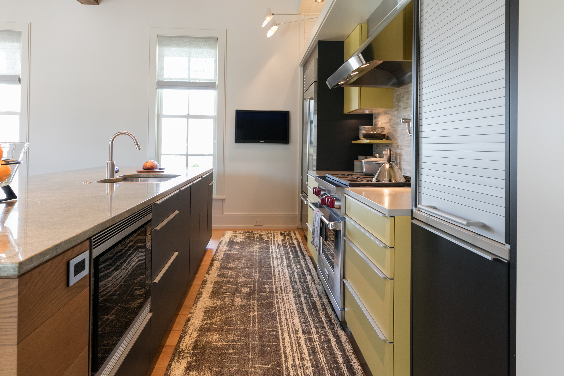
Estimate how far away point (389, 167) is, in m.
2.391
